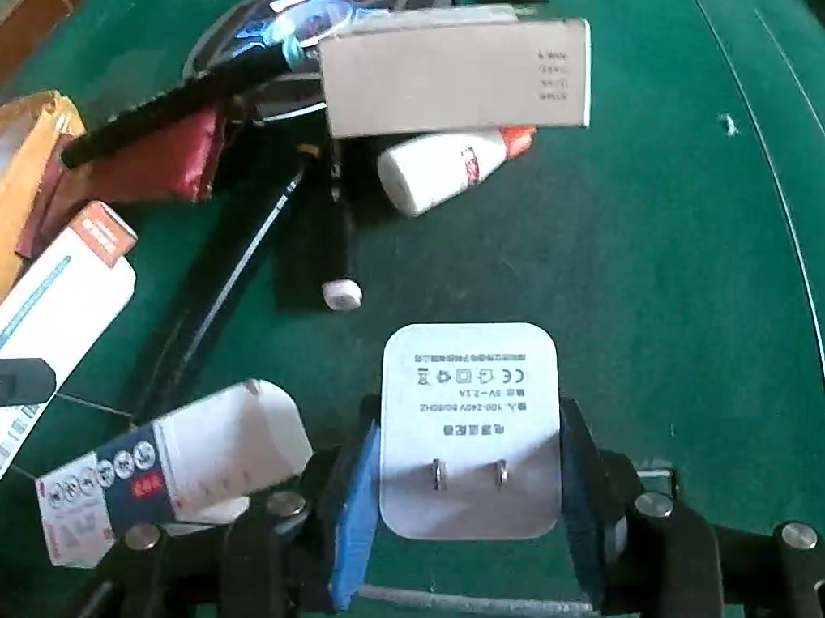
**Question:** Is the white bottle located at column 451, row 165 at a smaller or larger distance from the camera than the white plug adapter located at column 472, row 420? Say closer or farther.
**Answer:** Farther

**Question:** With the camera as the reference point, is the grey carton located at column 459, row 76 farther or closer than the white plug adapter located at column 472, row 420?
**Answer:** Farther

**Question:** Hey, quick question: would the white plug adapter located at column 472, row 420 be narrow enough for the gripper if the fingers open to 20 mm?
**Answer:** No

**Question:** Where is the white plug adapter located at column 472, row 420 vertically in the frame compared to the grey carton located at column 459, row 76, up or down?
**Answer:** Down

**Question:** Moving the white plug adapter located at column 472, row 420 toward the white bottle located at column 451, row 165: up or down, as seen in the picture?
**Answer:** Up

